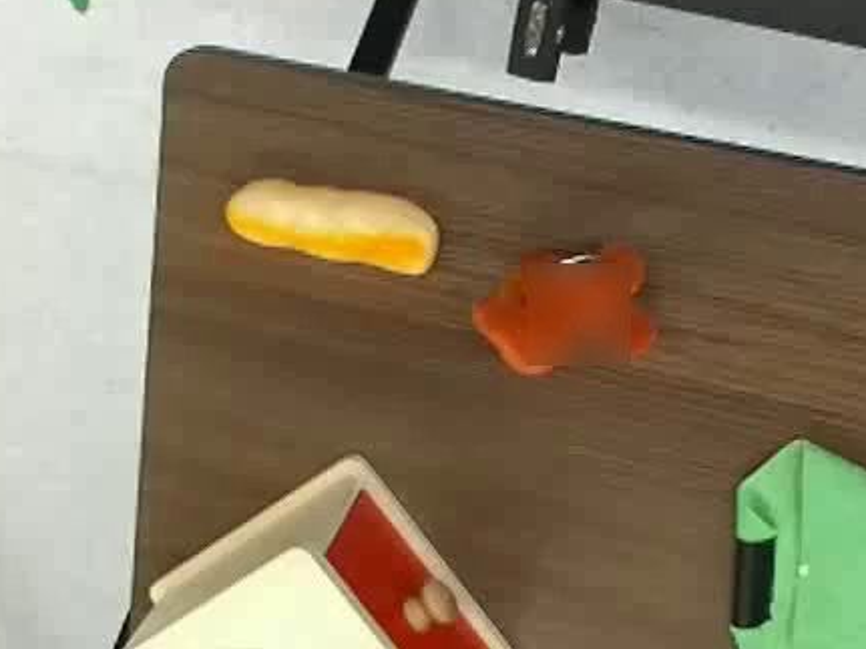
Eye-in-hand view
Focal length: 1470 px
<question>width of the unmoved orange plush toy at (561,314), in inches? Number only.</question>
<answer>1.8</answer>
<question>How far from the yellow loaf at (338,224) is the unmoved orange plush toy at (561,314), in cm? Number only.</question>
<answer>12.2</answer>
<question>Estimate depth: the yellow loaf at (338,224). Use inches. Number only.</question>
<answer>26.8</answer>
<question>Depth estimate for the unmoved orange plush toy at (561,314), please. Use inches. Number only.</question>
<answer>24.8</answer>
